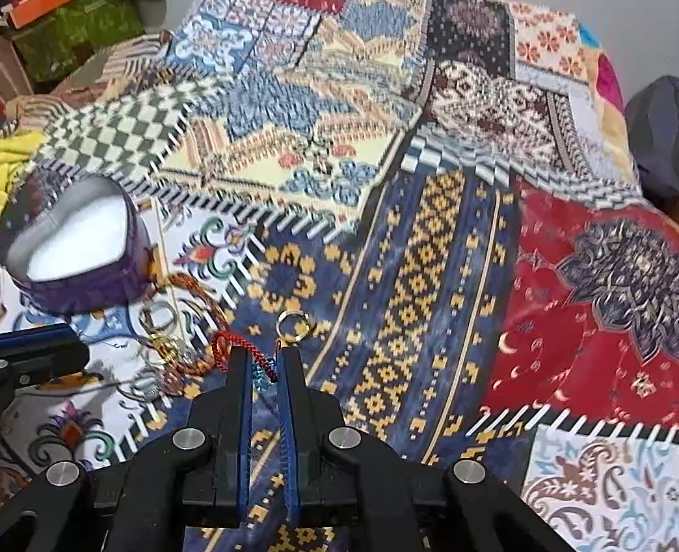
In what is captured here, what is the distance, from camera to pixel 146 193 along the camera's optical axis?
27.8 centimetres

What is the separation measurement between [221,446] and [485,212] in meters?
0.205

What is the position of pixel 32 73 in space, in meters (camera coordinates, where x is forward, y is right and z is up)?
(1.237, -1.325, 0.926)

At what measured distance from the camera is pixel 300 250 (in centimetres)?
23.5

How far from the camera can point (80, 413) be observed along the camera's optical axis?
0.177 m

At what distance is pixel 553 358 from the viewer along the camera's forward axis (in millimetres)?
172

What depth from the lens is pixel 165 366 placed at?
0.200 metres

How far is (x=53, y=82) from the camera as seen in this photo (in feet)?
4.244

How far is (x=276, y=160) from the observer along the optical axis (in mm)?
263

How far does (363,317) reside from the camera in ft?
0.731

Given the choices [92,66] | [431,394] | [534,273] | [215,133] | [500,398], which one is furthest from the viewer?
[92,66]

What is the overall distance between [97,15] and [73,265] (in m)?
1.609

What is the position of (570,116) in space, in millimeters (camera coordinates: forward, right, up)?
(460, 333, 210)

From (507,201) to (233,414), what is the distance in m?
0.211

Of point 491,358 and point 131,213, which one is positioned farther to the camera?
point 131,213

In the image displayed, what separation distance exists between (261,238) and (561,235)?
19.3cm

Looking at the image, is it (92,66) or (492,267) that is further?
(92,66)

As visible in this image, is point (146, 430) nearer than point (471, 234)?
Yes

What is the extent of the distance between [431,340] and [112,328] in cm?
18.5

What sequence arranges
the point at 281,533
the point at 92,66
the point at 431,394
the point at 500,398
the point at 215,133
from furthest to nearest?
1. the point at 92,66
2. the point at 215,133
3. the point at 431,394
4. the point at 500,398
5. the point at 281,533

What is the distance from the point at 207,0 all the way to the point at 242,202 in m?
0.545

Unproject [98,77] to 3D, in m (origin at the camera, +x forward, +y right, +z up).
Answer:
(0.880, -0.653, 0.566)

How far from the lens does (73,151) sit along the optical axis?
0.295 m
